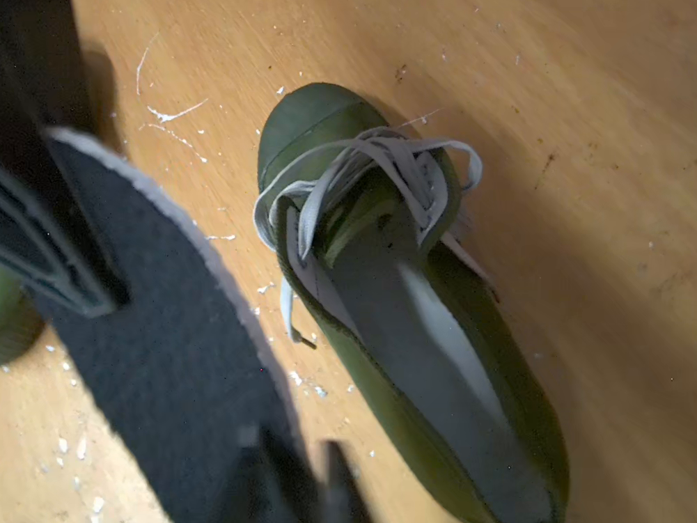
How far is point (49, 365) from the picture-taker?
0.310 meters

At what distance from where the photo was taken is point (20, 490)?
0.938 ft

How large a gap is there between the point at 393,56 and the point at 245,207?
0.520 feet

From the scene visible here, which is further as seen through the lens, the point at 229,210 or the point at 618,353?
the point at 229,210

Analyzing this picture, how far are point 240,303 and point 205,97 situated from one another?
1.035ft

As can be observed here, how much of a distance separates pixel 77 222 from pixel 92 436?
0.251 metres

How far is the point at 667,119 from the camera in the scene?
0.324m

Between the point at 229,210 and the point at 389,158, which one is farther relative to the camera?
the point at 229,210

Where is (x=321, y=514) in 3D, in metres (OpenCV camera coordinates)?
(-0.005, 0.037, 0.080)

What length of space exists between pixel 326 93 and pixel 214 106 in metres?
0.107

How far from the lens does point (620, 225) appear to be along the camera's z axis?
1.002 feet

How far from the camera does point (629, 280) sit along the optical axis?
0.296 m

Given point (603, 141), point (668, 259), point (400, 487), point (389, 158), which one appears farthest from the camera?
point (603, 141)

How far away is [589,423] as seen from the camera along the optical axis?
27.6 cm

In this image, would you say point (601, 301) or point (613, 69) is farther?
point (613, 69)

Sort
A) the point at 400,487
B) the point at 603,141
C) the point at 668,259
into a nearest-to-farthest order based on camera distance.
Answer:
1. the point at 400,487
2. the point at 668,259
3. the point at 603,141

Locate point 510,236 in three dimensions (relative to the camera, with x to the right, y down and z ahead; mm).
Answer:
(96, -17, 309)

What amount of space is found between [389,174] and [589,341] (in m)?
0.148

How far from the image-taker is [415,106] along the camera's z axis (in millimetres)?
343

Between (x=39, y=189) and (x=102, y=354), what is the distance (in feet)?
0.153

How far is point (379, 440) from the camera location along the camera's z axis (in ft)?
0.917

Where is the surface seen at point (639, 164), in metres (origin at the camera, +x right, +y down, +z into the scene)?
(0.175, -0.059, 0.317)

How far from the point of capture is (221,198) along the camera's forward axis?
334 mm
